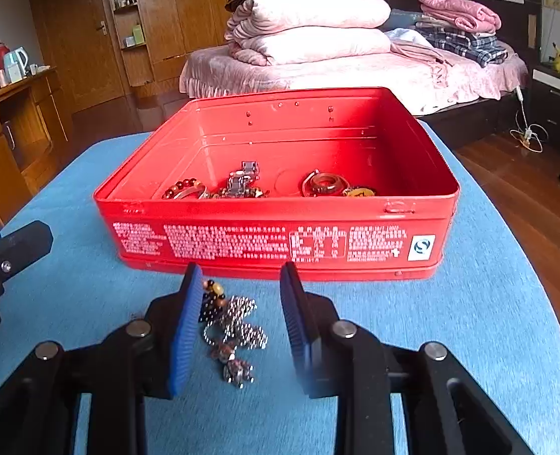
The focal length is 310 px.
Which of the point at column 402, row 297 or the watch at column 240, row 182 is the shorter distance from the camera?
The point at column 402, row 297.
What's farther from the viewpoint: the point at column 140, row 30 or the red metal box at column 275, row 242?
The point at column 140, row 30.
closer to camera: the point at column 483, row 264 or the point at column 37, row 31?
The point at column 483, row 264.
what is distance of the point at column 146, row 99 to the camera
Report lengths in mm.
2959 millimeters.
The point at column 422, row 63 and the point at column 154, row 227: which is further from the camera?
The point at column 422, row 63.
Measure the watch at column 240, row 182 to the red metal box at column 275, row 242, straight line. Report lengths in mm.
113 millimeters.
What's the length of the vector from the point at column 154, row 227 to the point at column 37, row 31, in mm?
4118 millimeters.
